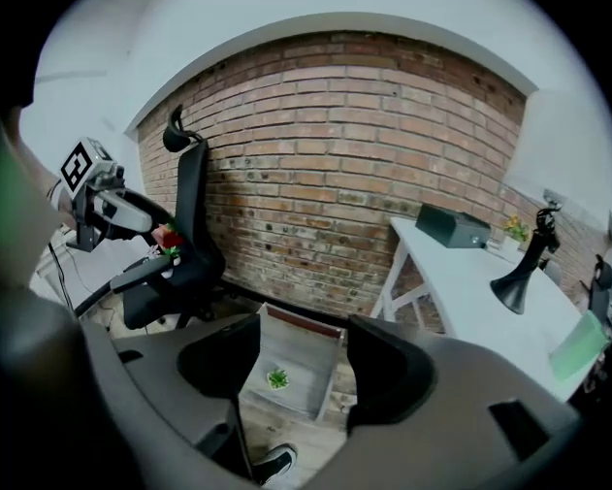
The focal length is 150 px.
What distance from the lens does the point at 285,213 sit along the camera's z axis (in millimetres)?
644

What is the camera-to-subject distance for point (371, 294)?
703 millimetres

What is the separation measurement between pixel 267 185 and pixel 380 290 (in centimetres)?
73.3

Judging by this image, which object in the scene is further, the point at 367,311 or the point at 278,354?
the point at 367,311

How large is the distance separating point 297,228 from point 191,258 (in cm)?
62.7

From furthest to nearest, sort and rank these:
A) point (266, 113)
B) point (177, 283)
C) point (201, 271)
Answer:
point (201, 271)
point (177, 283)
point (266, 113)

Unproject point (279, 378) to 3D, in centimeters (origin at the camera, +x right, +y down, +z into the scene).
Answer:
(-6.9, 35.8, 31.1)

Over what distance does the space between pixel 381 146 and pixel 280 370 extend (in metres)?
0.818

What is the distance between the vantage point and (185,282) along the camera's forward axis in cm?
54.0

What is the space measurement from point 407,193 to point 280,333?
0.701 m

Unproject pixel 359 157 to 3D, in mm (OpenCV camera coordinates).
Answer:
(188, -306, 457)

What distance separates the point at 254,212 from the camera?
2.261ft

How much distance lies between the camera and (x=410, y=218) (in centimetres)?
49.0

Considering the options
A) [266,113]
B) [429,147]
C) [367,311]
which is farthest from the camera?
[367,311]

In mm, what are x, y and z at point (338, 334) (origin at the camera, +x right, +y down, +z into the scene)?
(119, 321, 478)

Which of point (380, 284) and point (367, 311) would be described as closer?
point (380, 284)

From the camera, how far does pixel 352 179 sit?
0.499m

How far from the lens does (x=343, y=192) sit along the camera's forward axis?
0.530 m

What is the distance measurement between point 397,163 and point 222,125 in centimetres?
77.2

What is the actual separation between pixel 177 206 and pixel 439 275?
114.7cm

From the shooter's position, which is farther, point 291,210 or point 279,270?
point 279,270

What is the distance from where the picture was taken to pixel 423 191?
1.424ft

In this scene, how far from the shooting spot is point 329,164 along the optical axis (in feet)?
1.635
